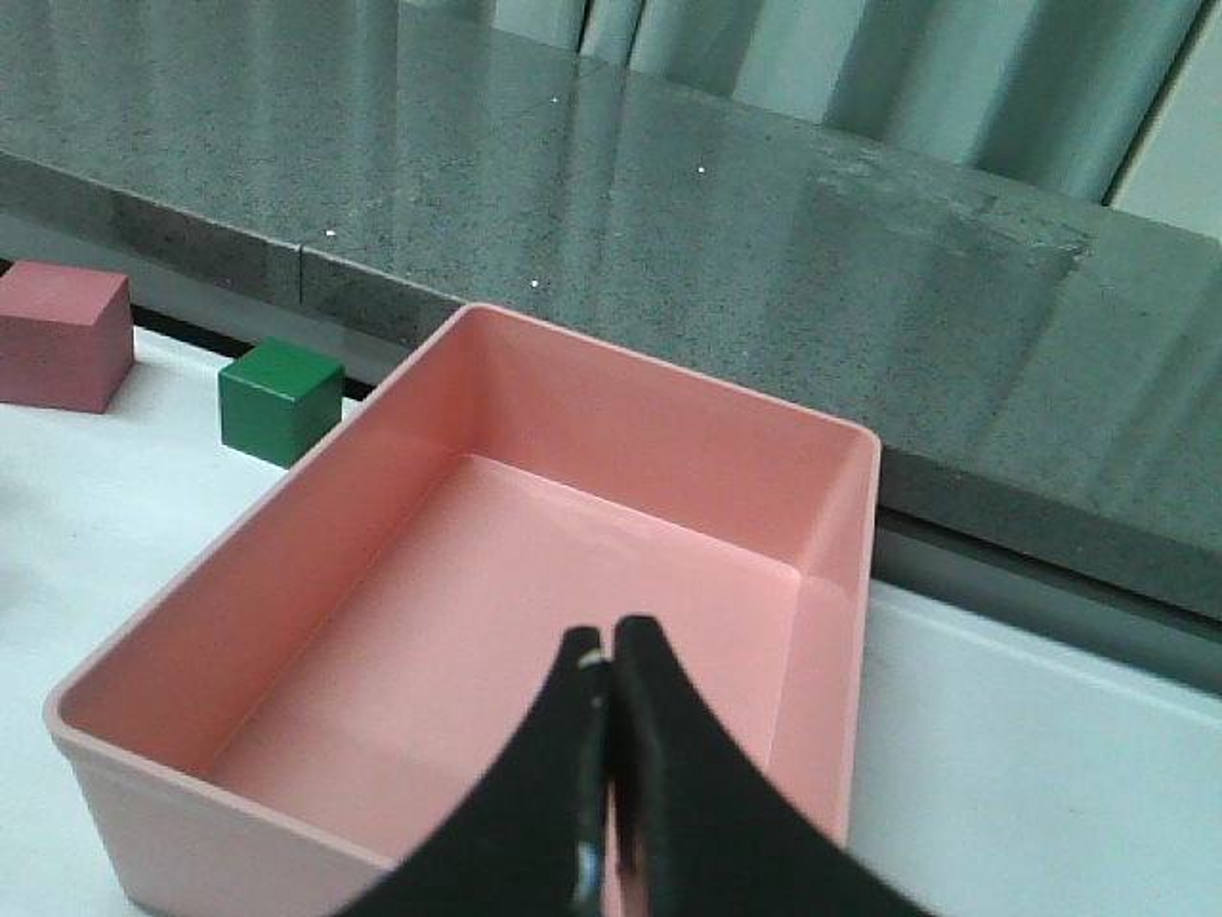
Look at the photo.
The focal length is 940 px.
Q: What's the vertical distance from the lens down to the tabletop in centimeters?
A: 35.5 cm
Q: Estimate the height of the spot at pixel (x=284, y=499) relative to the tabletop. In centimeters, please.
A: 9.9 cm
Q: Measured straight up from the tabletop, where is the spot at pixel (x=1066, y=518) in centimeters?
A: 8.5 cm
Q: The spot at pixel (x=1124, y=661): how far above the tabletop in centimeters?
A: 0.0 cm
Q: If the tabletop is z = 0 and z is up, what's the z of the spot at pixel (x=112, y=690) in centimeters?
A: 8.8 cm
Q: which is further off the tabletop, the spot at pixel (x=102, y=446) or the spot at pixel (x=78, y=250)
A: the spot at pixel (x=78, y=250)
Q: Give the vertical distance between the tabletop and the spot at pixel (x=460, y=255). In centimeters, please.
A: 9.6 cm
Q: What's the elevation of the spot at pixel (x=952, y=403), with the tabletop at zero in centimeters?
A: 9.3 cm
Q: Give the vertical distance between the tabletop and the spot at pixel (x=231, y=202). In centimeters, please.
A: 9.7 cm
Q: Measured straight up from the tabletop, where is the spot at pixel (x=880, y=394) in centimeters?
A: 9.2 cm
